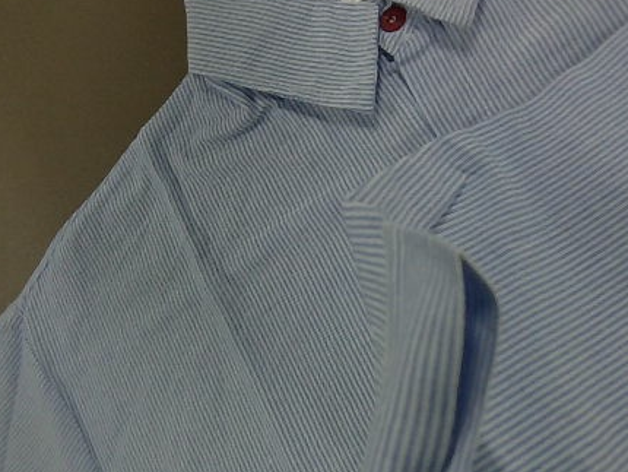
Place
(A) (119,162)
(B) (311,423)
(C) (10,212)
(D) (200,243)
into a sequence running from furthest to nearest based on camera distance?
(C) (10,212) > (A) (119,162) > (D) (200,243) > (B) (311,423)

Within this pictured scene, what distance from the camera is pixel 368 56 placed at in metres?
0.314

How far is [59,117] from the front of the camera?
39.9 centimetres

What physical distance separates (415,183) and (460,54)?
0.209 feet

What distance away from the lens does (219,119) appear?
13.86 inches

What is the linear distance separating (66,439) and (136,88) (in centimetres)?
19.8

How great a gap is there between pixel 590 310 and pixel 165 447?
217mm

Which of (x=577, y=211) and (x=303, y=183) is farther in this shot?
(x=303, y=183)

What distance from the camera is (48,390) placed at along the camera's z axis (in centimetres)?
37.7

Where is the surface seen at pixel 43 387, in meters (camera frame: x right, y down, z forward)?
(-0.152, 0.086, 0.379)

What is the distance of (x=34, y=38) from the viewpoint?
413 mm

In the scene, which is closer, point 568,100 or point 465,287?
point 465,287

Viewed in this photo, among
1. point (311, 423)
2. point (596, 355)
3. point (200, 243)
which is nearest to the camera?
point (596, 355)

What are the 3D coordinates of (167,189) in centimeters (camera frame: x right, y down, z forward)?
(-7.8, -2.5, 35.8)

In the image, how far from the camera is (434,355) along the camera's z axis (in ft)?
0.548

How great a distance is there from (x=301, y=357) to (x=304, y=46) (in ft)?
0.496

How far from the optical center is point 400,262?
0.603 ft

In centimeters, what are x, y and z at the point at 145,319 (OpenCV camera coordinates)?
(-9.0, 4.4, 35.9)

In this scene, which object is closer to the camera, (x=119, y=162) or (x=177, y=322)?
(x=177, y=322)

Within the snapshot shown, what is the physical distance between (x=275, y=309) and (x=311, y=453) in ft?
0.228

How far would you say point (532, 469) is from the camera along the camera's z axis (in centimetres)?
24.2

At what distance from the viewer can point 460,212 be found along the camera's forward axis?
28.3 cm

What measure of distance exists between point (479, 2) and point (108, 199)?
218mm
